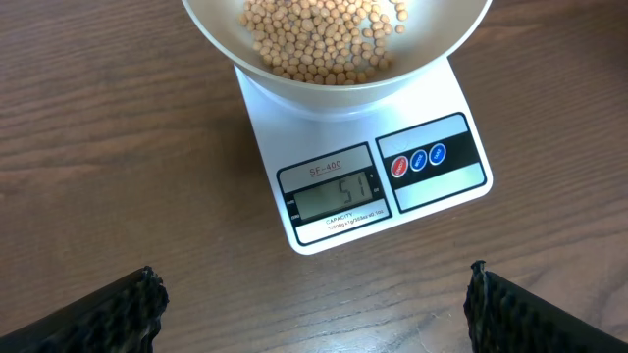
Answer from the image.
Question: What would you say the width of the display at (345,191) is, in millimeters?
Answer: 20mm.

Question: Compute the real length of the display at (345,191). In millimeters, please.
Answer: 51mm.

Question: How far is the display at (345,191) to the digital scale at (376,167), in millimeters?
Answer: 27mm.

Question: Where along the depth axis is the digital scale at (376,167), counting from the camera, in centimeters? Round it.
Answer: 22cm.

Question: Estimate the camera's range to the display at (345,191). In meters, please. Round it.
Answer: 0.22m.

